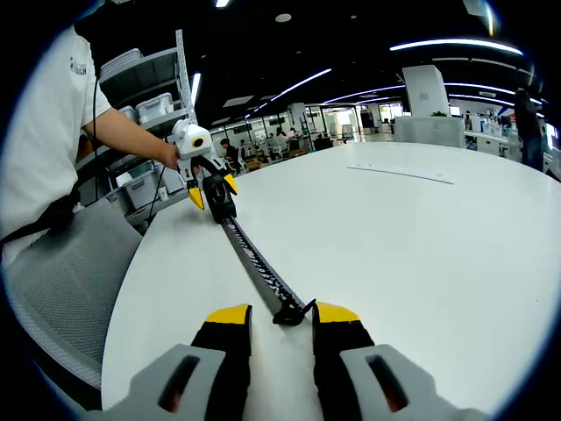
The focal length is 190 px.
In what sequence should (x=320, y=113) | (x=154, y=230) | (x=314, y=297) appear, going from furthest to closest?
(x=320, y=113) → (x=154, y=230) → (x=314, y=297)

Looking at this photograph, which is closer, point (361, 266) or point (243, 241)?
point (361, 266)

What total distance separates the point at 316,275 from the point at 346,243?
55mm

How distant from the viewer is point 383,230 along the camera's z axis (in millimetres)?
192

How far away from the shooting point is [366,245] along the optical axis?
178mm

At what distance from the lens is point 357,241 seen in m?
0.188

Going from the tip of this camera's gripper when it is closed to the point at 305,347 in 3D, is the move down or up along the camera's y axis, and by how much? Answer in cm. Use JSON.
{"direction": "down", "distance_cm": 2.4}

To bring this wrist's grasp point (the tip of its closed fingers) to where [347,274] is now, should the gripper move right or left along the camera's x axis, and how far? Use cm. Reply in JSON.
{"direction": "right", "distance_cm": 5.2}

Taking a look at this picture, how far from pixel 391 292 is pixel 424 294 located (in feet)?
0.095

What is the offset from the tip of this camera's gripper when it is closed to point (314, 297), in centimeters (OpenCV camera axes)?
(2.0, 0.4, 1.2)

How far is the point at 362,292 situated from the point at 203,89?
4.718 metres

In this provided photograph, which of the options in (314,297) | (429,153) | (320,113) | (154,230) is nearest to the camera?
(314,297)

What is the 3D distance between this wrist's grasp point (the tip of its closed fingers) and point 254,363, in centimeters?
5.4

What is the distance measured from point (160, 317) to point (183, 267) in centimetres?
8.9

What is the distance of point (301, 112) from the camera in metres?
4.907

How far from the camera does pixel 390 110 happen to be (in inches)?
172.36

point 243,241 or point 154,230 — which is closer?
point 243,241

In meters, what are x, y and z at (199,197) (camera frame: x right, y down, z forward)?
(-0.175, -0.038, 0.357)

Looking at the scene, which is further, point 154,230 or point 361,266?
point 154,230

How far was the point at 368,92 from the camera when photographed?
14.517 feet

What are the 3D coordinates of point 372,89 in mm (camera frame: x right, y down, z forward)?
(2770, -3939, 4267)

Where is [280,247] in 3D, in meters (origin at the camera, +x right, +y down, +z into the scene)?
(-0.004, 0.037, 0.215)

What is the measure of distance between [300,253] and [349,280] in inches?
2.62

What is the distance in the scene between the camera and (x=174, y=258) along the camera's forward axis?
247mm

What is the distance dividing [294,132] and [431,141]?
4.903 meters

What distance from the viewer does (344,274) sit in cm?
15.2

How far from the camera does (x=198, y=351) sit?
55 millimetres
